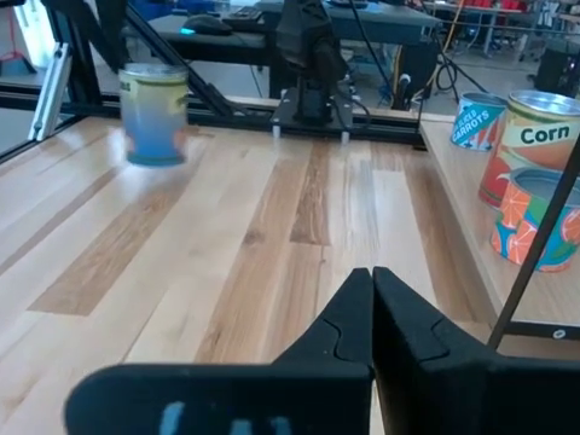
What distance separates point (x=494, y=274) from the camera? 28.6 cm
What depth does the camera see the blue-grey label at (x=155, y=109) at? 46.4 cm
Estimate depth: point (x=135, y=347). 28.5 cm
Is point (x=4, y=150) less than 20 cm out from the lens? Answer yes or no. no
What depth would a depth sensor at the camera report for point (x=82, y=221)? 41.7 cm
